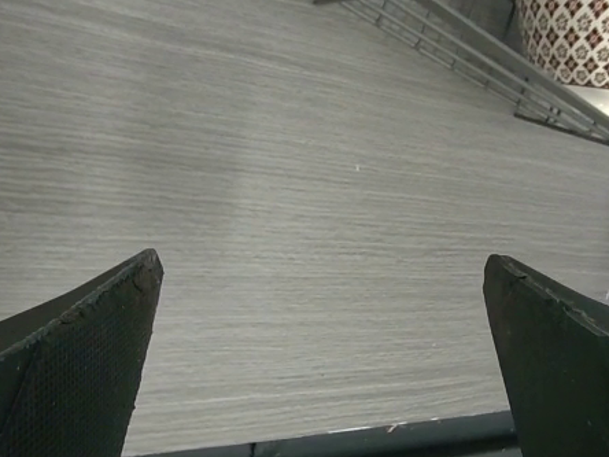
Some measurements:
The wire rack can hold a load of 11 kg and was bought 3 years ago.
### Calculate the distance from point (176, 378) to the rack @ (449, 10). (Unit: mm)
about 236 millimeters

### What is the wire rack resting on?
The wire rack is resting on a grey surface with a streaky, wood-like grain.

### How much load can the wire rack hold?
The wire rack can hold a load of 11 kg.

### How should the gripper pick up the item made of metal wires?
Close the fingers gently around one of its outer bars and lift slowly, so the wires don't bend or catch on anything nearby.

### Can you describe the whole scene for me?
Two dark gripper fingers reach in from the lower left and lower right over a mostly empty grey surface with a streaky grain. Part of a grey wire rack crosses the top right, with an item in a brown, red and white diamond pattern behind it. A dark edge runs along the bottom of the view.

